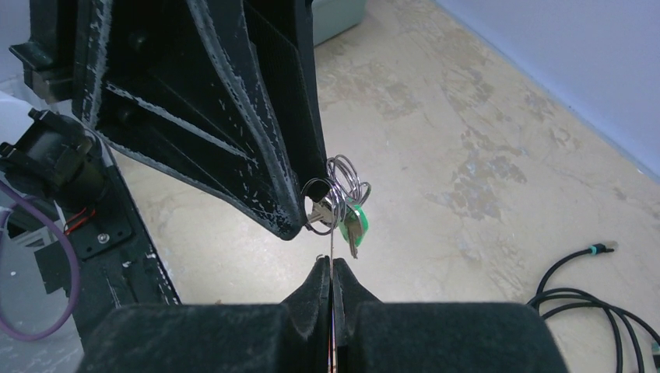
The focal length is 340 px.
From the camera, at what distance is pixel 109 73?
0.101 metres

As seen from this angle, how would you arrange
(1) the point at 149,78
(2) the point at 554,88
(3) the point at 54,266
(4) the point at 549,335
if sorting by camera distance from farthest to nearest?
(2) the point at 554,88 → (3) the point at 54,266 → (1) the point at 149,78 → (4) the point at 549,335

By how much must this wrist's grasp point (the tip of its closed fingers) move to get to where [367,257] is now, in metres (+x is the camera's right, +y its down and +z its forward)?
(0.045, 0.065, 0.317)

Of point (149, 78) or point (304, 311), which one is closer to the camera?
point (304, 311)

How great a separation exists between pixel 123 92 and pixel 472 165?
52.3 cm

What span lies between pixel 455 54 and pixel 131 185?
62.2 centimetres

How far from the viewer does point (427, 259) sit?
0.467 meters

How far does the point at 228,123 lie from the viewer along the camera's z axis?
110 mm

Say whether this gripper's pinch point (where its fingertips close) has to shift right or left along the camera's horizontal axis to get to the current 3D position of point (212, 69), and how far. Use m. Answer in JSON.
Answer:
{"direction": "left", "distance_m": 0.036}

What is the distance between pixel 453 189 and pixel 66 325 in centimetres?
54.4

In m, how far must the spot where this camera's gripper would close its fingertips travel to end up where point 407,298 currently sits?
0.329

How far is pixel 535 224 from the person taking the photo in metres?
0.499

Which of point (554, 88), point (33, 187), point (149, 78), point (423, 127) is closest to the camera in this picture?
point (149, 78)

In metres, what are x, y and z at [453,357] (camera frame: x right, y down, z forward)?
(0.011, 0.015, 0.030)

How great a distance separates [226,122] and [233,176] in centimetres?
2.1

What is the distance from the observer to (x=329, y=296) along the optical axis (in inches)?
3.60

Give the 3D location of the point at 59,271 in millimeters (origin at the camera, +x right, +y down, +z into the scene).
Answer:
(-355, 103, 428)

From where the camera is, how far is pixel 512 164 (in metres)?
0.548

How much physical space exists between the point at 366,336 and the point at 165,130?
115 mm

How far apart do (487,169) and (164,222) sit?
0.496 metres

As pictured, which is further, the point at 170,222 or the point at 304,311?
the point at 170,222

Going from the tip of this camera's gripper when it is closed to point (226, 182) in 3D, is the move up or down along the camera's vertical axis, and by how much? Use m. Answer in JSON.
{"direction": "up", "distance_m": 0.029}

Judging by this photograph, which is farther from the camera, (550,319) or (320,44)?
(320,44)

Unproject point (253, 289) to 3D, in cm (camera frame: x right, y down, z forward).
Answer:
(-10.8, 12.8, 43.9)

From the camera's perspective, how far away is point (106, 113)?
0.112 metres

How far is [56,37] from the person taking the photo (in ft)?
0.329

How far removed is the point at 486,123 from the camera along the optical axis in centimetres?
58.6
